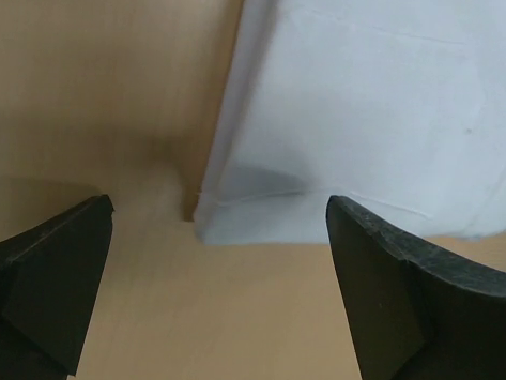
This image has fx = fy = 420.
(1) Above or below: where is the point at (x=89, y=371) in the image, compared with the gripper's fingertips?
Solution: below
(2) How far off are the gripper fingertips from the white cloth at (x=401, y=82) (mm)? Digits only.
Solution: 79
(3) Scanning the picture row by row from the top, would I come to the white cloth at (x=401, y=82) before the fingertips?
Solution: yes
